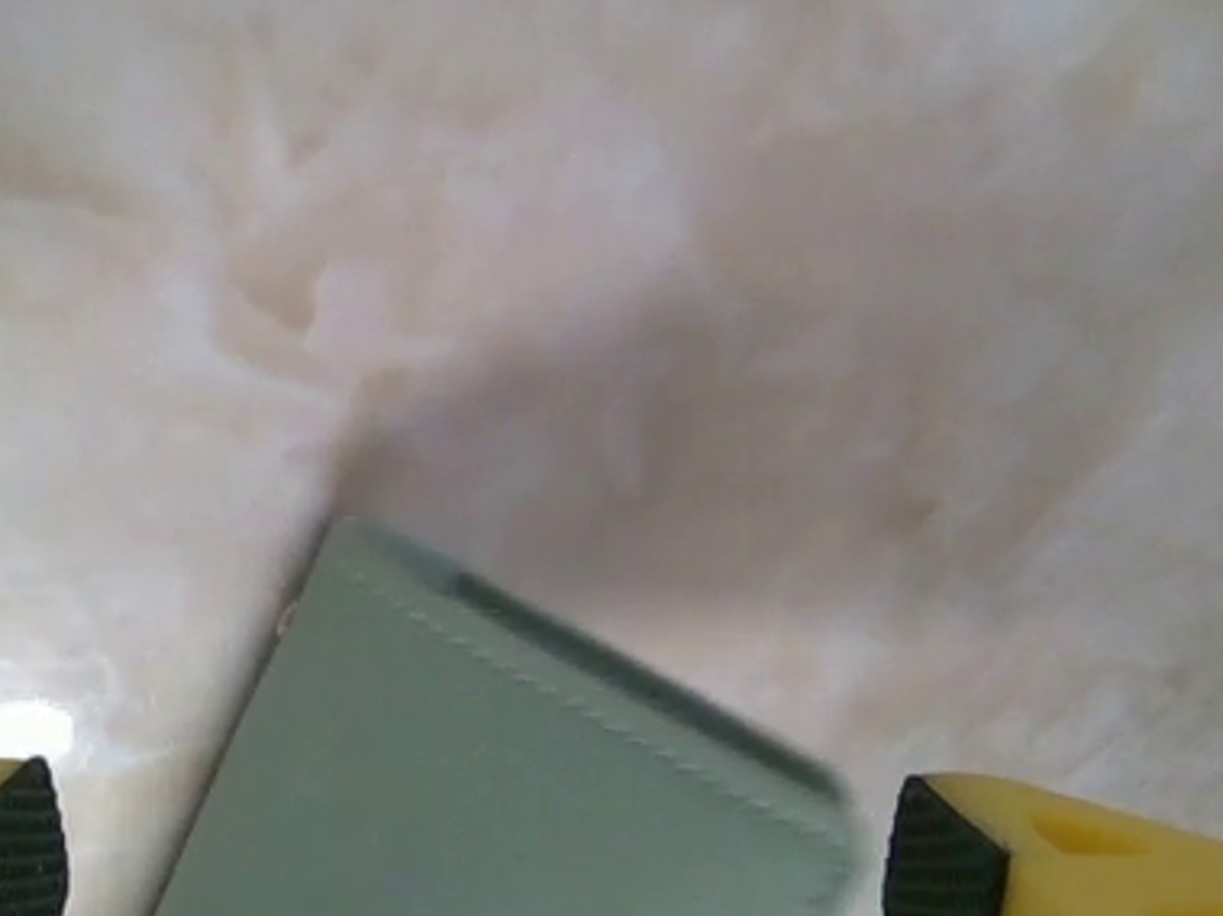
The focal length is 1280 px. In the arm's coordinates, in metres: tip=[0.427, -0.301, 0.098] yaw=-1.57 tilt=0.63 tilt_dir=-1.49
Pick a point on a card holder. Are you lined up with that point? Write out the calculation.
Card holder: pixel (498, 885)
Spot straight below the gripper: (103, 450)
Offset right in the image ≈ 0.028 m
Offset up in the image ≈ -0.049 m
Image right, in the arm's axes = (cos(yaw), sin(yaw)) = (cos(-1.57), sin(-1.57)) = (0.001, -1.000)
Image up, in the arm's axes = (-sin(yaw), cos(yaw)) = (1.000, 0.001)
Move = offset right × image right + offset up × image up = 0.028 × (0.001, -1.000) + (-0.049) × (1.000, 0.001) = (-0.049, -0.028) m
New position = tip + move = (0.427, -0.301) + (-0.049, -0.028) = (0.378, -0.329) m
Distance to move = √((-0.049)² + (-0.028)²) = 0.056 m
Lined up (within 0.02 m)? 0.056 ≥ 0.02, so no
